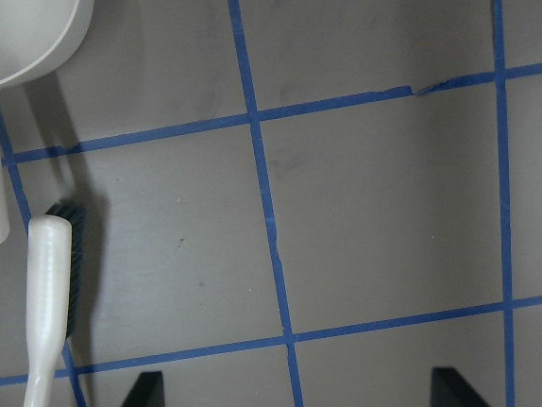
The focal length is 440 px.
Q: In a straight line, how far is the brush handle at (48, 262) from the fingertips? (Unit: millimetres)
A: Distance from the claw tips to the brush handle at (48, 262) is estimated at 312 millimetres.
